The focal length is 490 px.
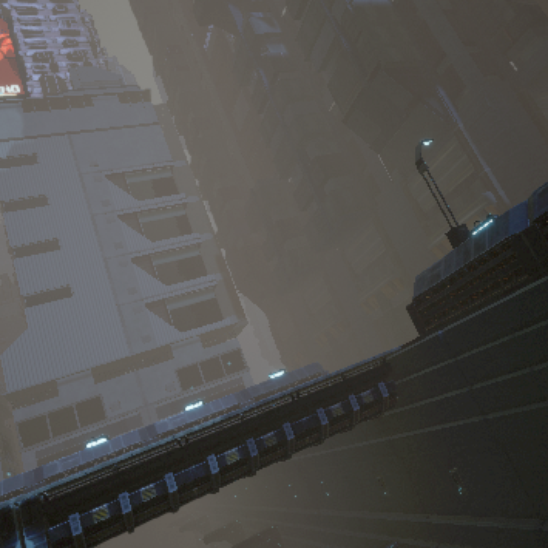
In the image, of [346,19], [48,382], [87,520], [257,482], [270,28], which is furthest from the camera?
[48,382]

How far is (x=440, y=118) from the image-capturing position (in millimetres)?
31842

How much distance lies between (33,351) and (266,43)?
39.3m

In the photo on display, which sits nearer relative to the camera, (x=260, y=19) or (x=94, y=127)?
(x=260, y=19)

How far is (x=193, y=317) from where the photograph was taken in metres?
60.1

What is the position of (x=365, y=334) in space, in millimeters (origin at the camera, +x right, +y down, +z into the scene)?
(9040, 5752, 48629)

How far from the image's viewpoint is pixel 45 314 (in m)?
55.0

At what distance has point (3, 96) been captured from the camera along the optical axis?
63131 millimetres

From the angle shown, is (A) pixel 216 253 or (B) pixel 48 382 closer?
(B) pixel 48 382

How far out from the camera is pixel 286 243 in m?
53.7

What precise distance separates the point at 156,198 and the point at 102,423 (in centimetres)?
2771

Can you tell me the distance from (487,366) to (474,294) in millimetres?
2178

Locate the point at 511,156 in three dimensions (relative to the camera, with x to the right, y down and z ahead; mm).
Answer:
(14295, -7104, 28603)

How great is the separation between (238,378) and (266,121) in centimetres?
2924

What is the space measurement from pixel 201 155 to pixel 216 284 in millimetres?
19763

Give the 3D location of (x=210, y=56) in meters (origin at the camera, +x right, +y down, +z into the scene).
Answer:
(-8.69, -30.39, 67.24)

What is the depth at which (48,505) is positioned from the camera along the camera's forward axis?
1417 centimetres

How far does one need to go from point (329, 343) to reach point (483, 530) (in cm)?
3741

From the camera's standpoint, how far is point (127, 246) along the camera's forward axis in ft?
199

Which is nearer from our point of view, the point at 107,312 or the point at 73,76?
the point at 107,312

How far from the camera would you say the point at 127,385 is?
54.7 metres

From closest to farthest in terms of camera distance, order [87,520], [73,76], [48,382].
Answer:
[87,520] < [48,382] < [73,76]

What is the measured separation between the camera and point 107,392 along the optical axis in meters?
53.8
